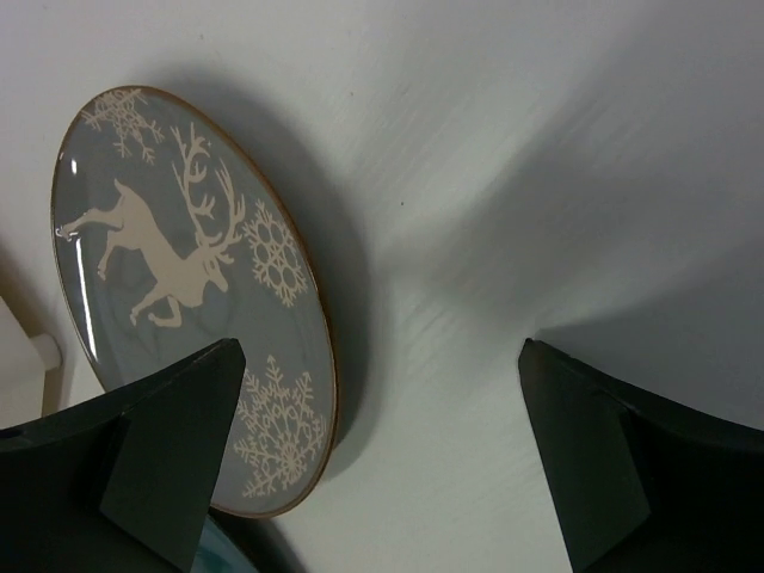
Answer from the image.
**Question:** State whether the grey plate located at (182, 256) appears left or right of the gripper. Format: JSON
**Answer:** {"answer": "left"}

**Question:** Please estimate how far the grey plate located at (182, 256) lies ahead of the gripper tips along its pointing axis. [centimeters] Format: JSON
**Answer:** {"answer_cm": 7.6}

